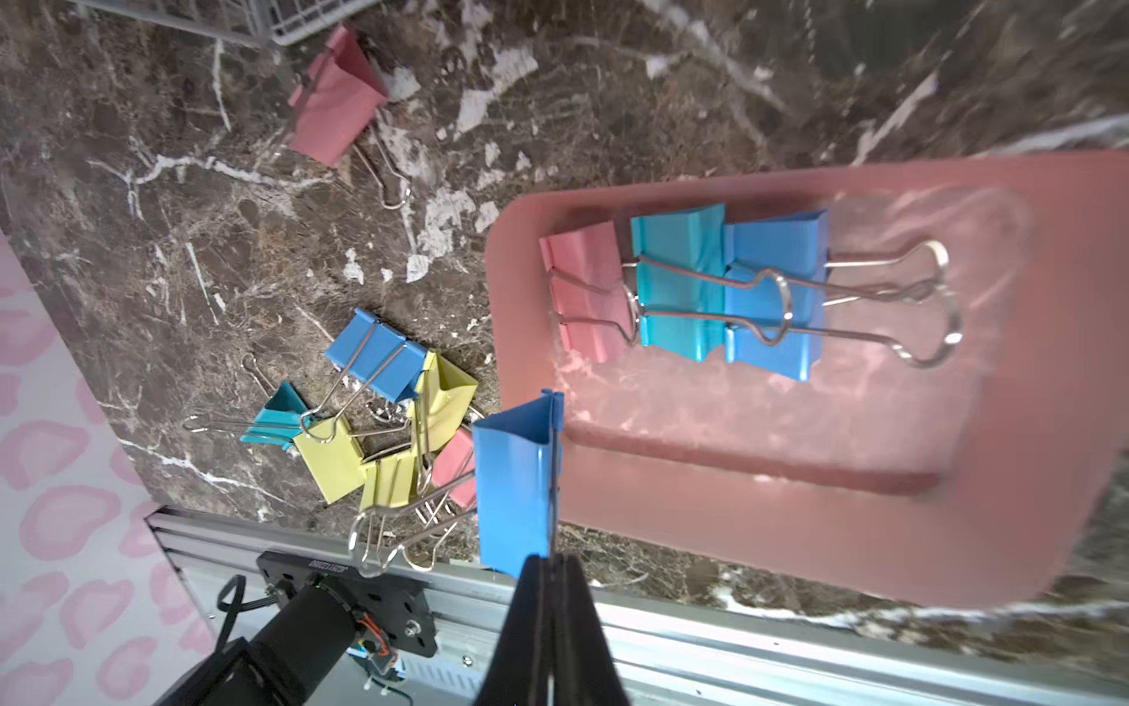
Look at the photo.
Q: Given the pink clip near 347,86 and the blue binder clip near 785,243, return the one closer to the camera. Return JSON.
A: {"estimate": "blue binder clip"}
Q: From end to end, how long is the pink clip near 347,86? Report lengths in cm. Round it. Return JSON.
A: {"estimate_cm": 5}
